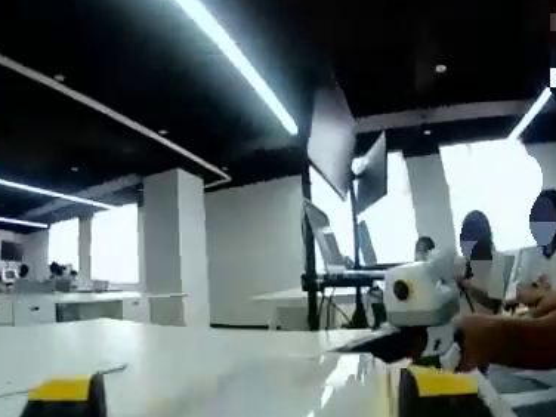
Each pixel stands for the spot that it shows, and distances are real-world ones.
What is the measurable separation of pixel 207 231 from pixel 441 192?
14.122ft

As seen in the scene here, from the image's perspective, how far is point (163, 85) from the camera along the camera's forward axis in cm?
290.9

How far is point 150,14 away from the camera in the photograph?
1973mm

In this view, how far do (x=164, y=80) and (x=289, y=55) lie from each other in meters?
1.264

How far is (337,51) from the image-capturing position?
2784 mm

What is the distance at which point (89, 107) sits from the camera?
2836 millimetres

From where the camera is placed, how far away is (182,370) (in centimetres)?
48.0

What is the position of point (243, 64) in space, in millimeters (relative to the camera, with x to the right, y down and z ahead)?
(-264, -1198, 2387)

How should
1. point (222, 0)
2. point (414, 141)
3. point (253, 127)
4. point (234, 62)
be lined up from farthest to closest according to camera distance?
point (414, 141) → point (253, 127) → point (234, 62) → point (222, 0)

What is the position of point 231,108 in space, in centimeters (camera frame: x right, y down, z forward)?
(-53.7, -120.0, 358.3)

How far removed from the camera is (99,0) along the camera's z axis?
1.661m

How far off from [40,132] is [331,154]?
12.094 ft

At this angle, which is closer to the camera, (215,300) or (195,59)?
(195,59)

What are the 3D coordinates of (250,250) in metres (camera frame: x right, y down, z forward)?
(-0.485, 0.748, 5.521)

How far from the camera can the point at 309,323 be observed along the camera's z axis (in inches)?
42.26

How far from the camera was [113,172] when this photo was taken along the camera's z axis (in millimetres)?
4556

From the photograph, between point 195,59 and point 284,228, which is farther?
point 284,228

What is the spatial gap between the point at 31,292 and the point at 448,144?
6.717m

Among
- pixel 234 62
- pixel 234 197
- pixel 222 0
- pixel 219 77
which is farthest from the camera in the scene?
pixel 234 197

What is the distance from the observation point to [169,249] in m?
4.484

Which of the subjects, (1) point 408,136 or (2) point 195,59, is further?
(1) point 408,136

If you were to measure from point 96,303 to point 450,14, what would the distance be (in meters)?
4.553

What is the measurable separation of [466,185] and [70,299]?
575.1 centimetres
